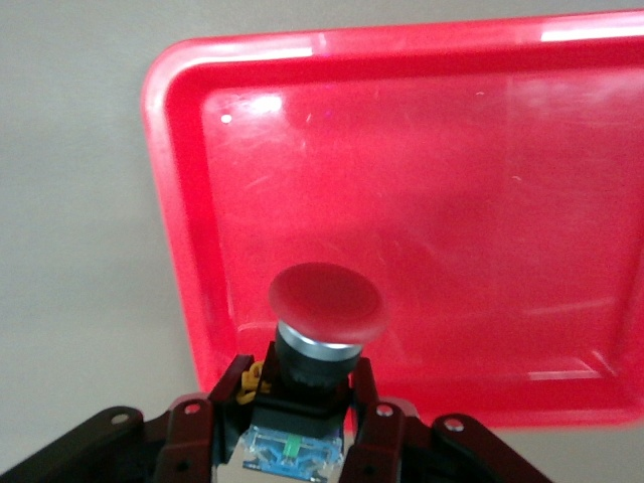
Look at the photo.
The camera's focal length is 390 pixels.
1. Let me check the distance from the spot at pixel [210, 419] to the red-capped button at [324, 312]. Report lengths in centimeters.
4.5
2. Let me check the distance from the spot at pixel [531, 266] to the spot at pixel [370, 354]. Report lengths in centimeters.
13.2
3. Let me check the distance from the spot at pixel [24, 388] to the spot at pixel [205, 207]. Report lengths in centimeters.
23.4
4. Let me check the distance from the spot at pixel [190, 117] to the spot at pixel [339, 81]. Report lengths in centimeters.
9.0
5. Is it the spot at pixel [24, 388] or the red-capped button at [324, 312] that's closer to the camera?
red-capped button at [324, 312]
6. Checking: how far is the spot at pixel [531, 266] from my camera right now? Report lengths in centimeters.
26.8
